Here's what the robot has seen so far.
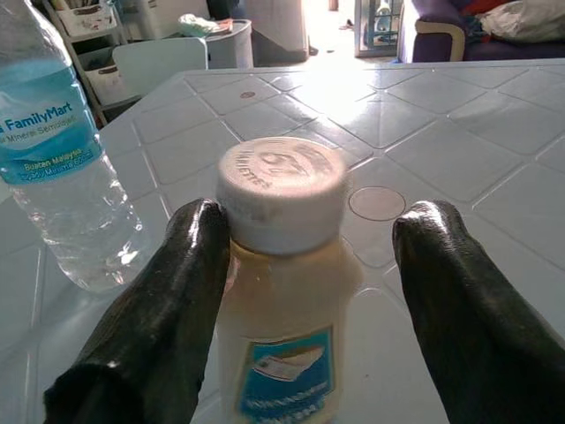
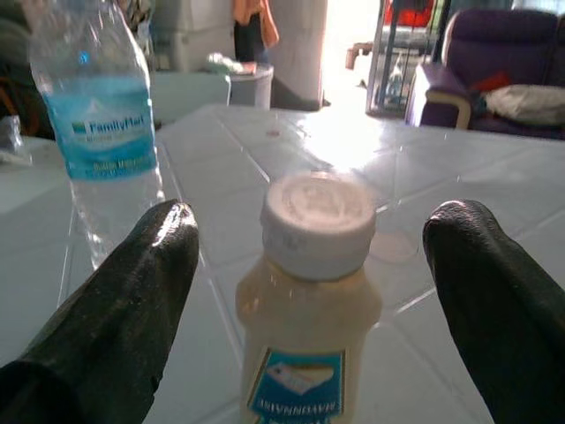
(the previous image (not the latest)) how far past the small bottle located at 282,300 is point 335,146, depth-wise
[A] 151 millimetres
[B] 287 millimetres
[B]

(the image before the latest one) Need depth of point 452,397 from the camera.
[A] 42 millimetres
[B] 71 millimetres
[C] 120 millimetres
[B]

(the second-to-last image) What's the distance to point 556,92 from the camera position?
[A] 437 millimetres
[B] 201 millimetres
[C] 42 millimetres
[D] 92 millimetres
[A]

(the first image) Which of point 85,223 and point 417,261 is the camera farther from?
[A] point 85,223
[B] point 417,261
[A]

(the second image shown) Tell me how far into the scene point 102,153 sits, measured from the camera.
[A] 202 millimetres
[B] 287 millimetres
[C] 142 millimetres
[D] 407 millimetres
[A]

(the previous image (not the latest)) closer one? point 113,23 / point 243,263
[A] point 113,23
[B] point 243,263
[B]

